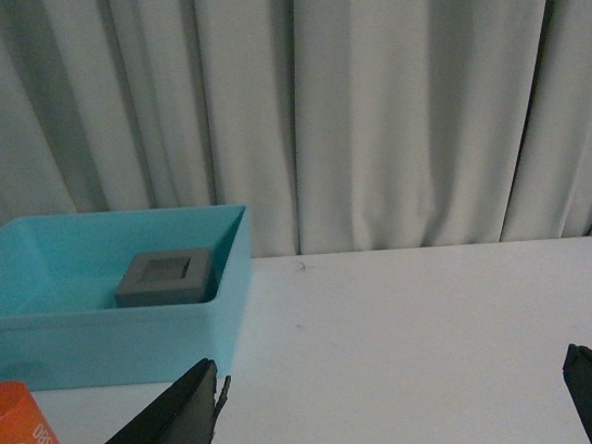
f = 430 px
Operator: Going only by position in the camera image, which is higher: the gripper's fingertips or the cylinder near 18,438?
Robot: In the camera image, the gripper's fingertips appear higher than the cylinder near 18,438.
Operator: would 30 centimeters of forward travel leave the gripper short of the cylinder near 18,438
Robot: no
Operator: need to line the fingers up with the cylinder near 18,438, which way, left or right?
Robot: Left, that's it.
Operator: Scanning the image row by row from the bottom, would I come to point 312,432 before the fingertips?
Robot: Yes.
